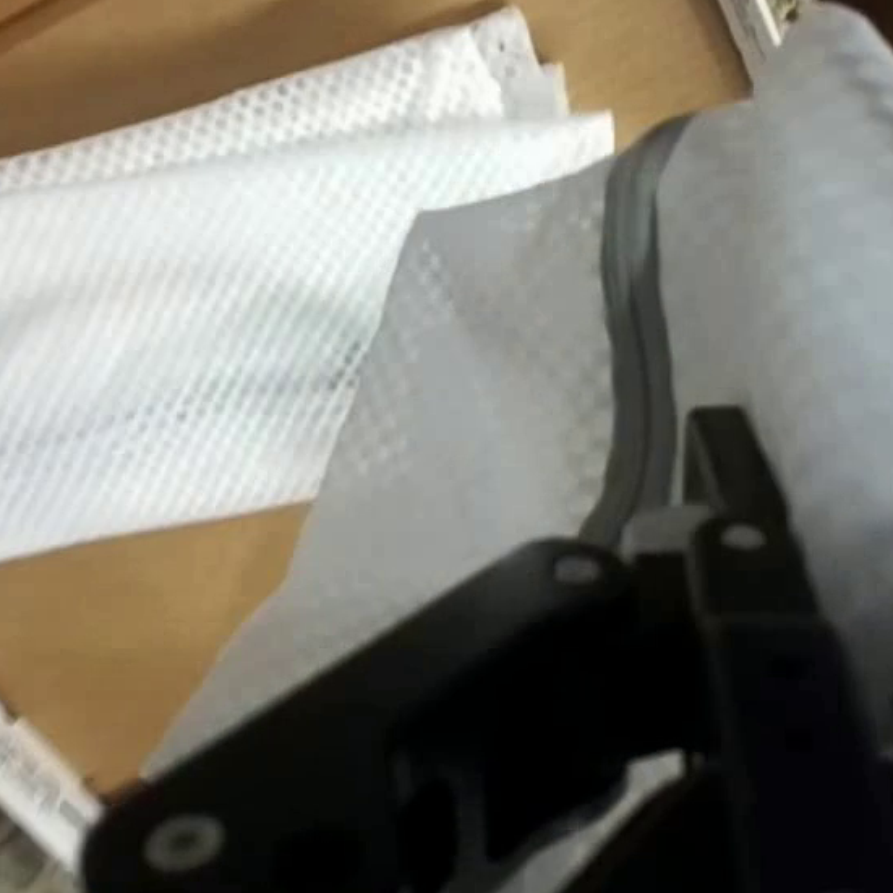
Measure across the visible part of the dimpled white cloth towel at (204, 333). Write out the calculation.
True size ≈ 14.7 cm
Edge pixels: (147, 122), (252, 509)
Size in pixels = √((252 - 147)² + (509 - 122)²) = 401 px
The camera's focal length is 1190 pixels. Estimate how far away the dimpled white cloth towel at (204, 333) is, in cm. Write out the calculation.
Depth = focal length · true size / size in pixels = 1190 · 14.7 / 401 = 43.6 cm
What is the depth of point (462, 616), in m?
0.113
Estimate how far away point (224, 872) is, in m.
0.082
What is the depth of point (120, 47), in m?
0.405
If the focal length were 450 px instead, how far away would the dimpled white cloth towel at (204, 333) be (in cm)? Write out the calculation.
Depth = focal length · true size / size in pixels = 450 · 14.7 / 401 = 16.5 cm
